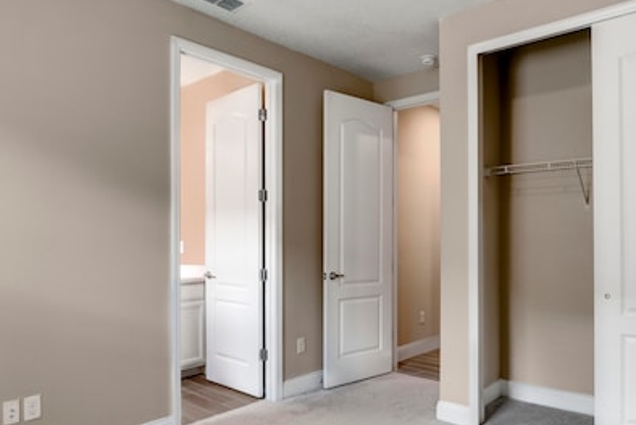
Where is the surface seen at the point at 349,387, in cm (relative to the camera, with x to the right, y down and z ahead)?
(27, 146, 404)

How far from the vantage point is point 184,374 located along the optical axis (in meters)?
4.54

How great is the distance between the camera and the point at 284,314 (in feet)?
12.7

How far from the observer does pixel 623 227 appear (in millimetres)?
2522

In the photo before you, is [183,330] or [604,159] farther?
[183,330]

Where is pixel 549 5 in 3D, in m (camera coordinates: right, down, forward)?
(1.38, -1.22, 2.87)

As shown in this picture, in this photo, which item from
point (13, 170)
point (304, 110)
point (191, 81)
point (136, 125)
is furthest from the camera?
point (191, 81)

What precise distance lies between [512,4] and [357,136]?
65.4 inches

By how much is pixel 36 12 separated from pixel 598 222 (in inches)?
125

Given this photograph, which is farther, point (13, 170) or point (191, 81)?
point (191, 81)

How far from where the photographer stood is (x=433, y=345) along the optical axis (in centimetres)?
539

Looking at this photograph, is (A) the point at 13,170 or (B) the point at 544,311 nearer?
(A) the point at 13,170

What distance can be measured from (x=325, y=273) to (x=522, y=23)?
232 cm

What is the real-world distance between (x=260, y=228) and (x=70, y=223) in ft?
4.70

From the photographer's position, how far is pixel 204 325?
4634mm

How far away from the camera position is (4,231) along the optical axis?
255cm

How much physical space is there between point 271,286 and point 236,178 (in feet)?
3.09

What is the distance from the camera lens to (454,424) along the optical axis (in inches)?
123

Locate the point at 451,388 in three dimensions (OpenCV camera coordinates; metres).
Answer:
(0.90, 1.18, 3.18)

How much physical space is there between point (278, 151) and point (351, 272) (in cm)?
120

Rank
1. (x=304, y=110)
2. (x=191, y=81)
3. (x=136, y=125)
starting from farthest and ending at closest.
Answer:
(x=191, y=81) > (x=304, y=110) > (x=136, y=125)

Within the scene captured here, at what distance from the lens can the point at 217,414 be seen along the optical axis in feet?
11.4

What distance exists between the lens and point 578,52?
3.36 m
